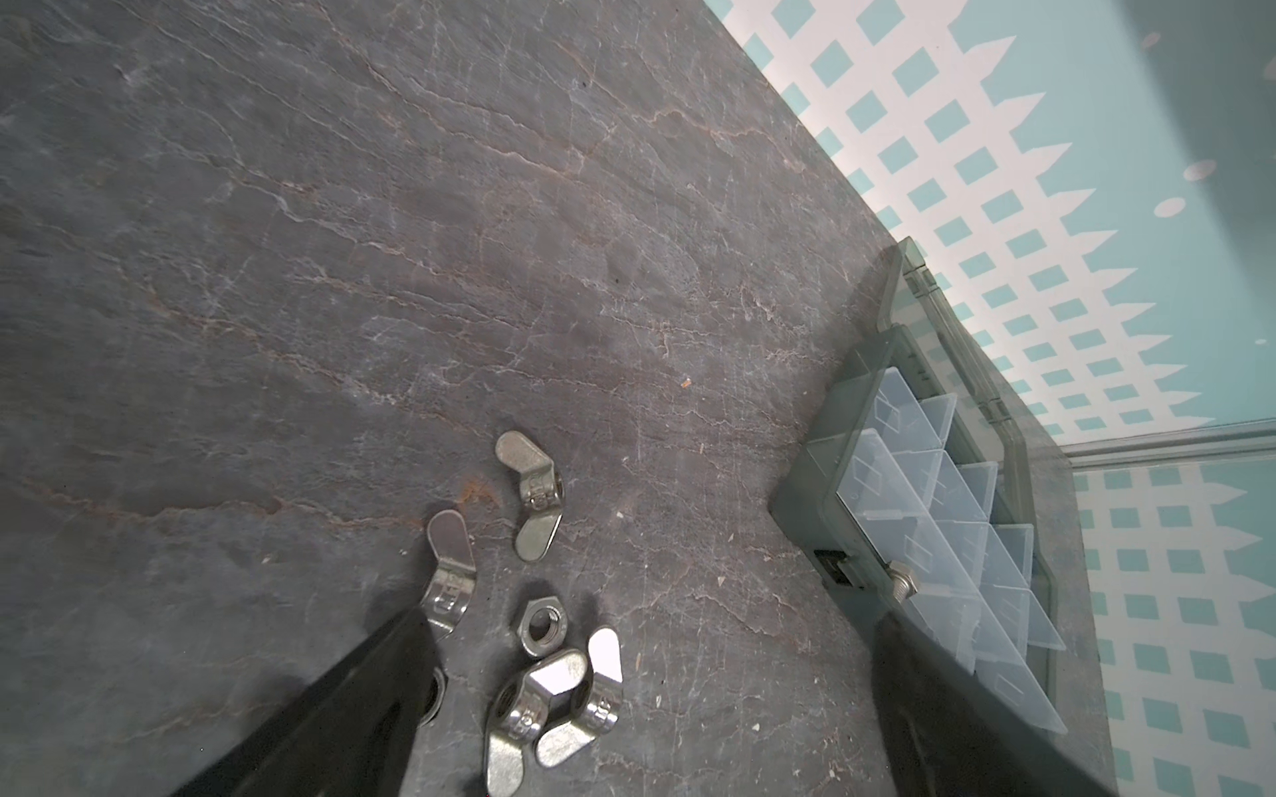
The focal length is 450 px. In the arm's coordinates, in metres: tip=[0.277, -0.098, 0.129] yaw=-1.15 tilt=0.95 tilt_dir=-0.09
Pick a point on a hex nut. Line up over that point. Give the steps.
Hex nut: at (542, 625)
Going straight down, the gripper lands at: (477, 595)
Gap right in the picture ≈ 0.029 m
Gap up in the picture ≈ -0.013 m
Picture right, in the arm's axes = (cos(yaw), sin(yaw)) = (cos(-1.15), sin(-1.15)) = (0.408, -0.913)
Picture up, in the arm's axes = (-sin(yaw), cos(yaw)) = (0.913, 0.408)
Move = gap right × picture right + gap up × picture up = 0.029 × (0.408, -0.913) + (-0.013) × (0.913, 0.408) = (0.000, -0.032) m
Target = tip + move = (0.277, -0.098) + (0.000, -0.032) = (0.277, -0.130) m
Length of the move = √(0.000² + (-0.032)²) = 0.032 m
Already lined up (within 0.02 m)? 0.032 ≥ 0.02, so no
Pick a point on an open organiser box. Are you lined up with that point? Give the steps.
Open organiser box: at (808, 483)
Going straight down, the gripper lands at: (477, 595)
Gap right in the picture ≈ 0.188 m
Gap up in the picture ≈ 0.052 m
Picture right, in the arm's axes = (cos(yaw), sin(yaw)) = (cos(-1.15), sin(-1.15)) = (0.408, -0.913)
Picture up, in the arm's axes = (-sin(yaw), cos(yaw)) = (0.913, 0.408)
Move = gap right × picture right + gap up × picture up = 0.188 × (0.408, -0.913) + 0.052 × (0.913, 0.408) = (0.124, -0.150) m
Target = tip + move = (0.277, -0.098) + (0.124, -0.150) = (0.401, -0.248) m
Length of the move = √(0.124² + (-0.150)²) = 0.195 m
Lined up (within 0.02 m)? 0.195 ≥ 0.02, so no
